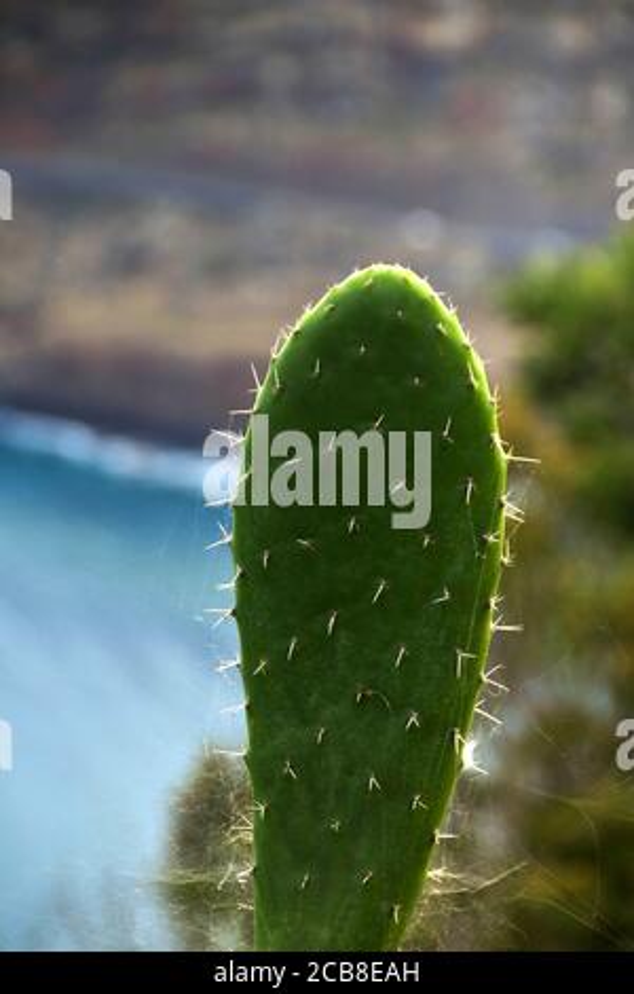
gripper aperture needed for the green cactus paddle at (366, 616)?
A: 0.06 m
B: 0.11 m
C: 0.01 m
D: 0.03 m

B: 0.11 m

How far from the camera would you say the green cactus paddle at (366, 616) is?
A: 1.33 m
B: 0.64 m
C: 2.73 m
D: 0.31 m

A: 1.33 m

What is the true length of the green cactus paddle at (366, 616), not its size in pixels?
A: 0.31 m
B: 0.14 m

A: 0.31 m

